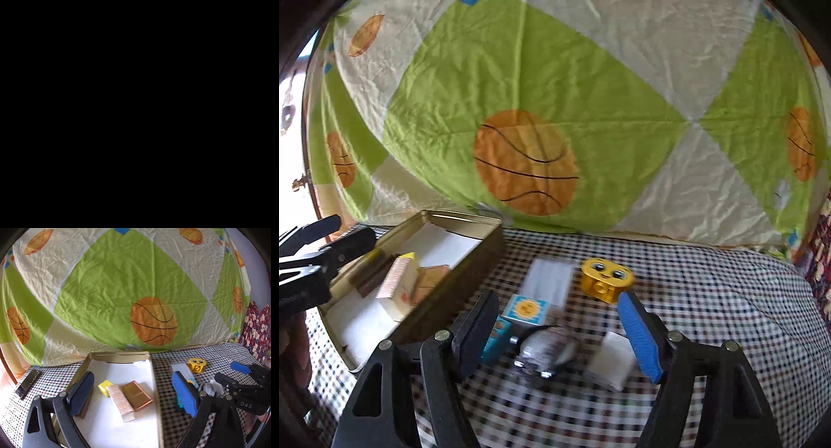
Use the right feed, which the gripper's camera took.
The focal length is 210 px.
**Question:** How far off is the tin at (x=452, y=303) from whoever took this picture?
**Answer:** 207 mm

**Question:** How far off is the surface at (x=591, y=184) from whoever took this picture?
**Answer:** 284 mm

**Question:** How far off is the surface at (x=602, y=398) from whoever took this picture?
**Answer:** 139 mm

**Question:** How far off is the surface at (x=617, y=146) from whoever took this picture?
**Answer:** 252 mm

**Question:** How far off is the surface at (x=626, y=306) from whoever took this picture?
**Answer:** 104 mm

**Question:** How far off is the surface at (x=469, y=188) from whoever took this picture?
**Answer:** 308 mm

